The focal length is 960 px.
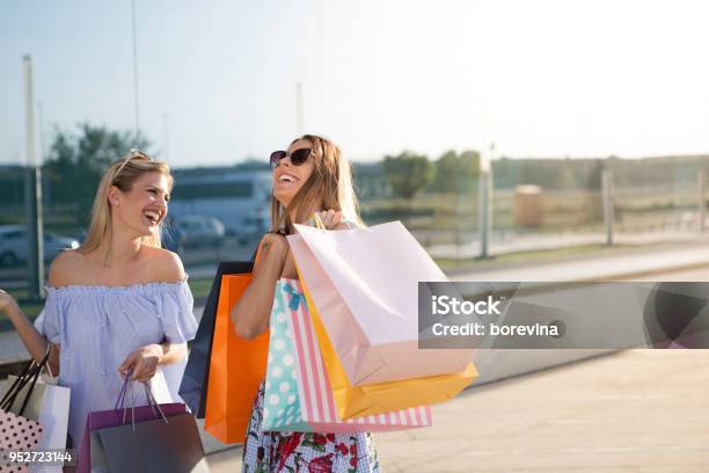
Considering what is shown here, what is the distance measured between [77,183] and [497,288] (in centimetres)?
369

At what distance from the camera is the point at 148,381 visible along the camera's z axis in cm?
263

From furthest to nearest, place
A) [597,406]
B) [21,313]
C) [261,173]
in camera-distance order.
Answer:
1. [261,173]
2. [597,406]
3. [21,313]

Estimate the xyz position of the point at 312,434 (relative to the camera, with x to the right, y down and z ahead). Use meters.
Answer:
(-0.11, 0.52, 2.52)

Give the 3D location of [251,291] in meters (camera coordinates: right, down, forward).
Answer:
(-0.25, 0.14, 2.37)

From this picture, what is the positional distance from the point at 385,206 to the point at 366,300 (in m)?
8.99

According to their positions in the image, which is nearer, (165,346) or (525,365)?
(165,346)

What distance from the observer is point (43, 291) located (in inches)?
303

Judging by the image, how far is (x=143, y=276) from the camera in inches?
109

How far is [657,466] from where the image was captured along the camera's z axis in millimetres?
4863

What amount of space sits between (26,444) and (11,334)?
8.92ft

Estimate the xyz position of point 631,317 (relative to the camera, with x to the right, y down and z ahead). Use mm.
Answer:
(2517, 730, 8672)

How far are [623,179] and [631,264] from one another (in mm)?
1215

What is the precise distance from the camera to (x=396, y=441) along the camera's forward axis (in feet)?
17.7

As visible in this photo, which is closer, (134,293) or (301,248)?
(301,248)

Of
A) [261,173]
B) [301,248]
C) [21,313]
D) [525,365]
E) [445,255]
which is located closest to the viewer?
[301,248]

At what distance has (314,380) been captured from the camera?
2.32 m

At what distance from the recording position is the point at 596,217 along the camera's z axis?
42.7 feet

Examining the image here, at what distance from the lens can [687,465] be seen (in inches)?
192

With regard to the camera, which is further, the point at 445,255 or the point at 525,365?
the point at 445,255

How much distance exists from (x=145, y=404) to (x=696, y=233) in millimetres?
12336

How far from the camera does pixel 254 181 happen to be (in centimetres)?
959

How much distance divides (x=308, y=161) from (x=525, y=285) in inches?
261
